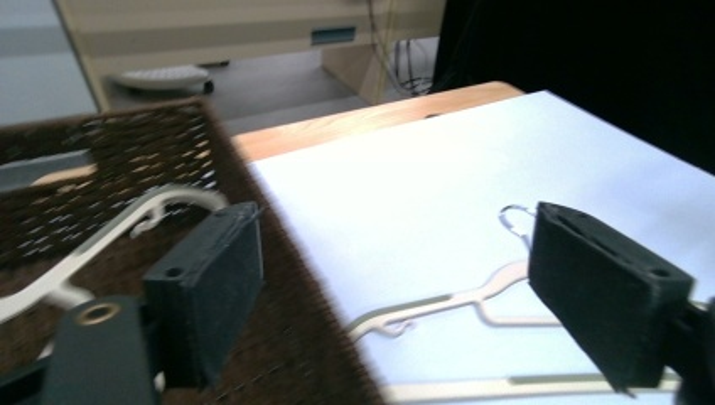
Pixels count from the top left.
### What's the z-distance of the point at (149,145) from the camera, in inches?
11.8 in

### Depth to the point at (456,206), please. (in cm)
41.5 cm

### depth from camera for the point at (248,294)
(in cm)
8.7 cm

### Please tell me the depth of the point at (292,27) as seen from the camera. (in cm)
144.6 cm

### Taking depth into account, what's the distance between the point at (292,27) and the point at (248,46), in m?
0.190 m

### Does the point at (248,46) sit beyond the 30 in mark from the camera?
Yep

